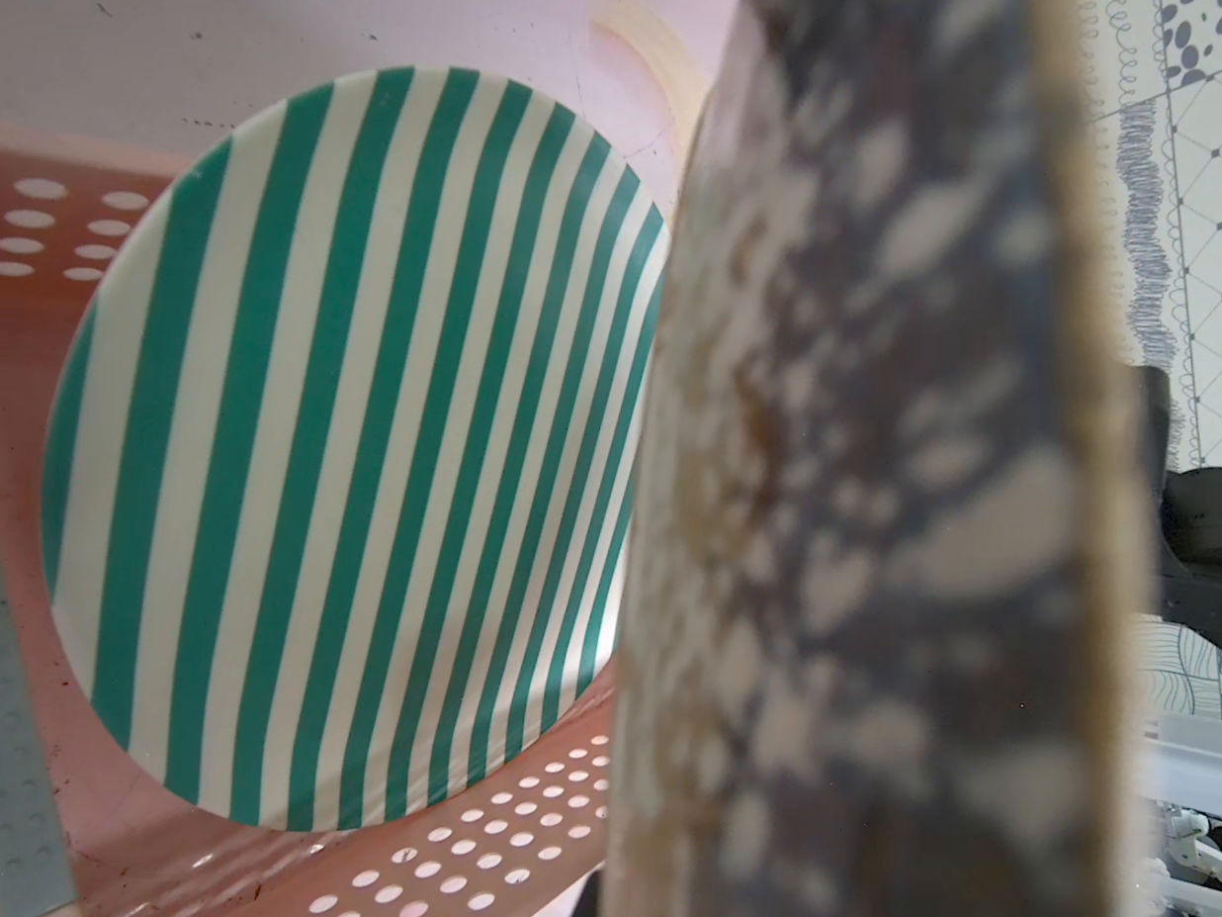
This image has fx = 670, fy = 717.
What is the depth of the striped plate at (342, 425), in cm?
19.0
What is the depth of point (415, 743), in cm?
25.9
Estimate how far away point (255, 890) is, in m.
0.222
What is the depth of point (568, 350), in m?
0.258
